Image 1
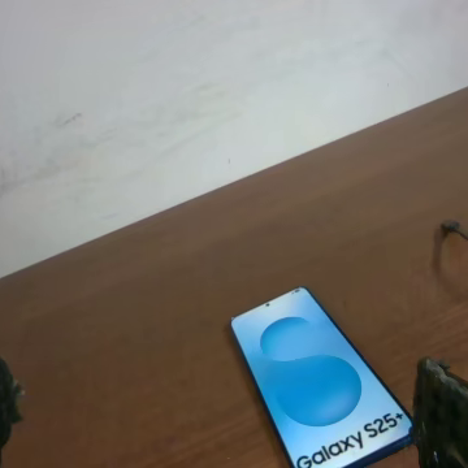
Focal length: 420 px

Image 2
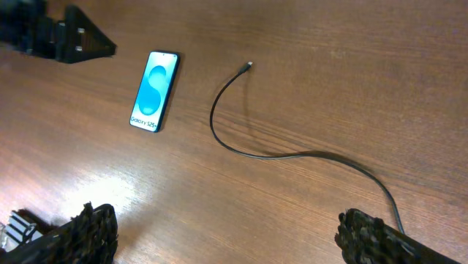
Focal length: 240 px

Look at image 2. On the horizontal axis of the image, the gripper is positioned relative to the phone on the right.
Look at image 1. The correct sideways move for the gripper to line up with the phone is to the right.
